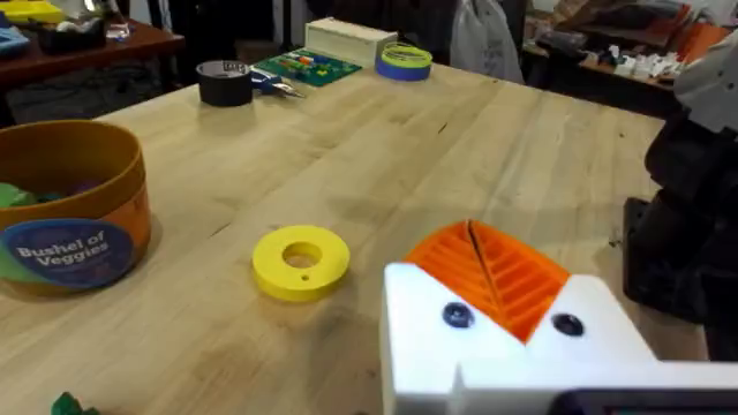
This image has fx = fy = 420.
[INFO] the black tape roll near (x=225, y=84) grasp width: 0.077 meters
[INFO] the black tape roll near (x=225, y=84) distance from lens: 0.656 meters
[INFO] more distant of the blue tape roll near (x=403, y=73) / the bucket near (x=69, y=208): the blue tape roll
